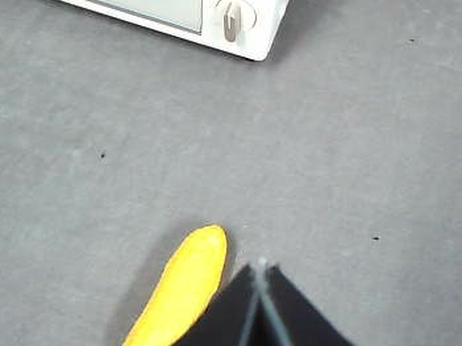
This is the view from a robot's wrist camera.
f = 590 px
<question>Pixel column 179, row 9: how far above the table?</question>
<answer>around 5.8 centimeters</answer>
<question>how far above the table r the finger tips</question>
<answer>around 32.7 centimeters</answer>
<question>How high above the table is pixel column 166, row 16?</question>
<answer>around 4.5 centimeters</answer>
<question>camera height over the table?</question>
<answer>around 45.5 centimeters</answer>
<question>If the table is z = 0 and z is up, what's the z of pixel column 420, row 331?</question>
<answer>around 0.0 centimeters</answer>
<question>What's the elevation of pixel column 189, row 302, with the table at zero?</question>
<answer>around 4.1 centimeters</answer>
